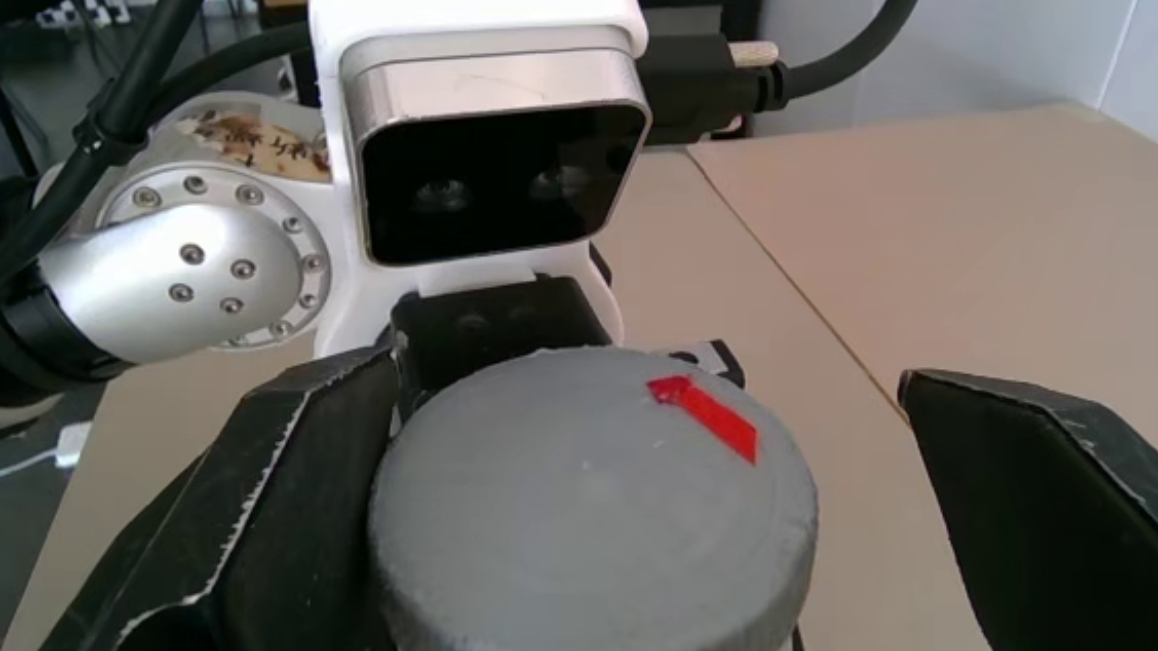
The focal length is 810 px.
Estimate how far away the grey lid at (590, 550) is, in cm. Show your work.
Physical span: about 4.5 cm
Opposite edges: (368, 516), (810, 584)
Apparent span = sqrt((810 - 368)^2 + (584 - 516)^2) = 447 px
Distance = focal length * physical span / apparent span = 810 * 4.5 / 447 = 8.2 cm
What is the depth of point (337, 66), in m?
0.12
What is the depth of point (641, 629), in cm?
7.1
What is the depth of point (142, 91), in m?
0.15
